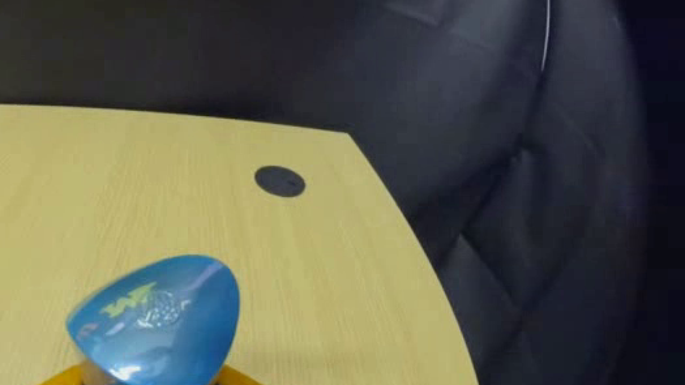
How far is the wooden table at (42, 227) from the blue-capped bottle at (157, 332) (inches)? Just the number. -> 11.9
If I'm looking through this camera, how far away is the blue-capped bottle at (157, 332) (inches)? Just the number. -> 3.2
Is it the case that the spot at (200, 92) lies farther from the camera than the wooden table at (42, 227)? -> Yep
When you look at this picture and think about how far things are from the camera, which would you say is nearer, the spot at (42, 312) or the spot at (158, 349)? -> spot at (158, 349)
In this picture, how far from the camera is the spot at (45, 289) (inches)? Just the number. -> 9.6
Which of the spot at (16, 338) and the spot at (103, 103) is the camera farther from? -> spot at (103, 103)
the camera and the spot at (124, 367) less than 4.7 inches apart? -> Yep
